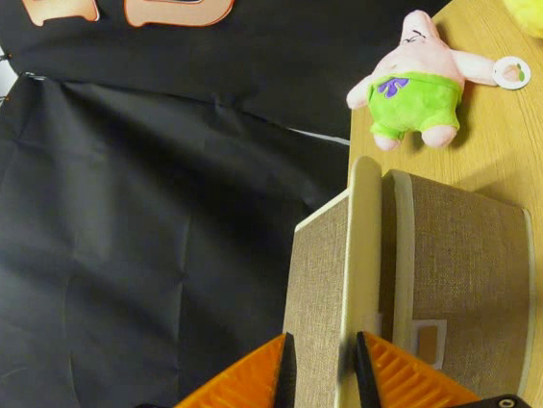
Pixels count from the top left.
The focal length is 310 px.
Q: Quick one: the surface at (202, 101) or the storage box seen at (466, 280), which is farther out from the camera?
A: surface at (202, 101)
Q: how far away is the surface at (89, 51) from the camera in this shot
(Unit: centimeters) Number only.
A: 79
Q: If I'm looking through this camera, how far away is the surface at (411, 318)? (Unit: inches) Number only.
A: 6
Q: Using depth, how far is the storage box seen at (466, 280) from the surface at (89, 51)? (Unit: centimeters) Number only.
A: 115
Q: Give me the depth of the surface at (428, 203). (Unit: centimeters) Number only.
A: 19
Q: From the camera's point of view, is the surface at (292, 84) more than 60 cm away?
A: yep
